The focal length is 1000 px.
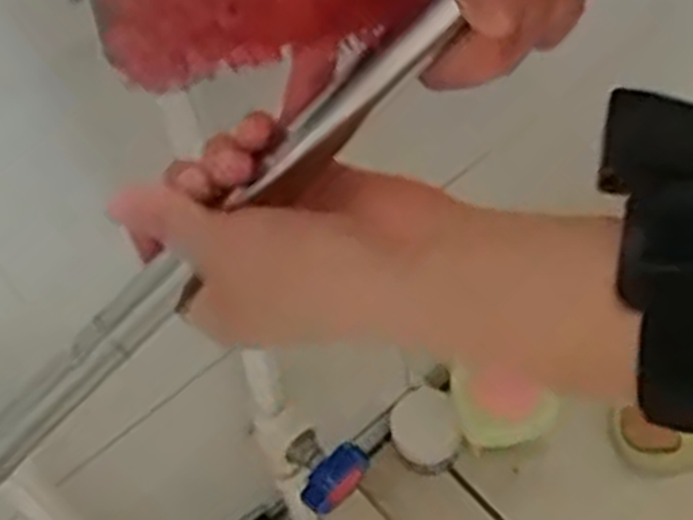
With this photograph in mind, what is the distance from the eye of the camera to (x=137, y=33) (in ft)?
0.96

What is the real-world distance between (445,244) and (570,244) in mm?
35

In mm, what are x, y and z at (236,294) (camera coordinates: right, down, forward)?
(-33, 10, 316)

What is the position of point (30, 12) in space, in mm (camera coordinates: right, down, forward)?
(-131, -104, 431)

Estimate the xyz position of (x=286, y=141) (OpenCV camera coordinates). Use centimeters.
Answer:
(-1.9, -4.0, 33.8)

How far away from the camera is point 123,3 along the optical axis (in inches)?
11.32

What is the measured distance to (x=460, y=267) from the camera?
27.6 cm

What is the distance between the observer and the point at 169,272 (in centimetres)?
36.4

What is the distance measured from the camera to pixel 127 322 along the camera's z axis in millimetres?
373

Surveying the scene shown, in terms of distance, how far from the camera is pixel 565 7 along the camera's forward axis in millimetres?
322

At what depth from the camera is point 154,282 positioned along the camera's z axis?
36.7cm

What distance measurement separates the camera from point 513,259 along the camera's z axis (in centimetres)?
27.4

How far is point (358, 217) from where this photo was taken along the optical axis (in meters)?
0.30
